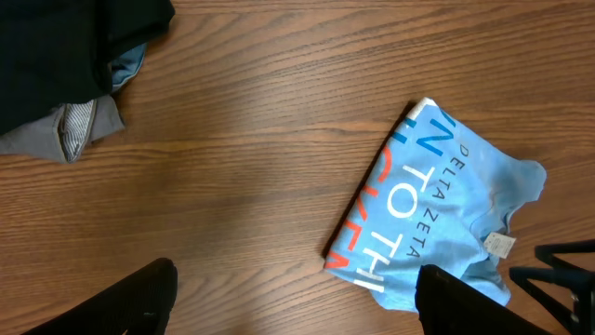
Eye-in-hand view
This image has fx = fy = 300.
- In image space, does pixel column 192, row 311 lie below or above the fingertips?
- Pixel column 192, row 311 appears below the fingertips in the photo.
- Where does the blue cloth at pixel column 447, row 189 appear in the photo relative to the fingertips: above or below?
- The blue cloth at pixel column 447, row 189 appears above the fingertips in the photo.
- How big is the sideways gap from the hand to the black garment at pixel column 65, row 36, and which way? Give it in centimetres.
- 14.0 cm left, approximately.
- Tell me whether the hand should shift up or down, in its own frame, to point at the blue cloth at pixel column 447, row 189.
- Move the gripper down.
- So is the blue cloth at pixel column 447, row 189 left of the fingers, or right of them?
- Should be right.
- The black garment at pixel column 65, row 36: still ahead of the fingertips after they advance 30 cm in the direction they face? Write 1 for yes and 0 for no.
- 0
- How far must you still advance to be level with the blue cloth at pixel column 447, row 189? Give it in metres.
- Around 0.229 m forward.
